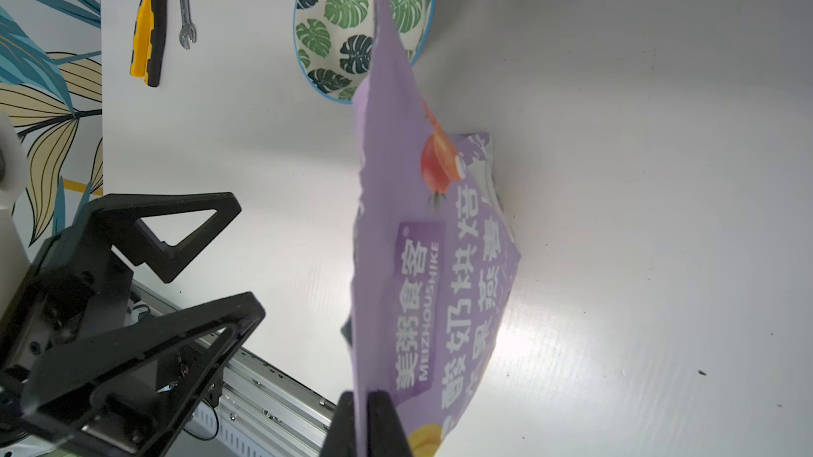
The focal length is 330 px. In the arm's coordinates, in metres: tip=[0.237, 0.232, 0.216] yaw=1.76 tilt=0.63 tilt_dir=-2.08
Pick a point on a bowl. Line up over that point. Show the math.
Bowl: at (333, 17)
Going straight down, the gripper lands at: (485, 267)
Error right in the picture ≈ -0.130 m
Error up in the picture ≈ 0.201 m
Picture right, in the arm's axes = (cos(yaw), sin(yaw)) = (cos(1.76), sin(1.76)) = (-0.188, 0.982)
Picture up, in the arm's axes = (-sin(yaw), cos(yaw)) = (-0.982, -0.188)
Move = error right × picture right + error up × picture up = -0.130 × (-0.188, 0.982) + 0.201 × (-0.982, -0.188) = (-0.173, -0.165) m
Goal = tip + move = (0.237, 0.232) + (-0.173, -0.165) = (0.064, 0.067) m
Length of the move = √((-0.173)² + (-0.165)²) = 0.239 m
Lined up before moving (within 0.02 m)? 0.239 ≥ 0.02, so no
